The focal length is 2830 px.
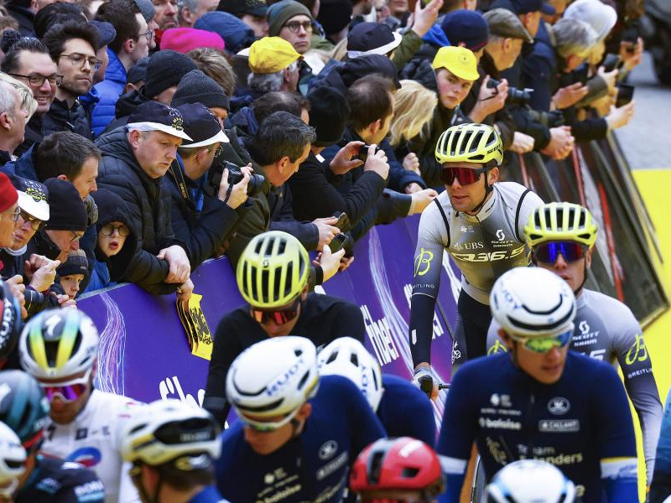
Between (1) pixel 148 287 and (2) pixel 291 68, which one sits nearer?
(1) pixel 148 287

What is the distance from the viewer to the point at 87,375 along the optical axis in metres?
10.1

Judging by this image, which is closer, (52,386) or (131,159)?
(52,386)

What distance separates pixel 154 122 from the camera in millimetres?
15740

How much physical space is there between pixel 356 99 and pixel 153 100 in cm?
290

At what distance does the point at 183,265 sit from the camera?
15.8m

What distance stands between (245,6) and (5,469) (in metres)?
15.6

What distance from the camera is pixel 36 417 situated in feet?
29.3

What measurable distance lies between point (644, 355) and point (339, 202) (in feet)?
21.3

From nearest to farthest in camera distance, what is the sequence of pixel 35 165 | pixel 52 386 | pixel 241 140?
pixel 52 386, pixel 35 165, pixel 241 140

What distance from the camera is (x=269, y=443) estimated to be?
10015 mm

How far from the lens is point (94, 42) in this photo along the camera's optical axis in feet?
58.8

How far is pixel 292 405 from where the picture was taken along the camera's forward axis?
382 inches

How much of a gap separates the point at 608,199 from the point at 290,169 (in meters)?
15.1

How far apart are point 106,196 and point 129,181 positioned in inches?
12.8

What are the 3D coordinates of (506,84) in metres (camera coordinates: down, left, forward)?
(-1.47, -1.50, 24.91)

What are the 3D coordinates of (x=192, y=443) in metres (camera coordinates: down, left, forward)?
(0.60, 0.44, 8.76)

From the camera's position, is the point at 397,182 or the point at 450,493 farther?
the point at 397,182

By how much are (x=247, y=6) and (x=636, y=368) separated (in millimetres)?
11257

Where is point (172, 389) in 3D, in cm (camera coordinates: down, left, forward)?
(77, 91, 1573)

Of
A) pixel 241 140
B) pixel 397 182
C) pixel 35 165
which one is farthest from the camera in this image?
pixel 397 182

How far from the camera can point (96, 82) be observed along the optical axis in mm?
19464

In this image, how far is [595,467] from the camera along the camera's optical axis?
37.0ft
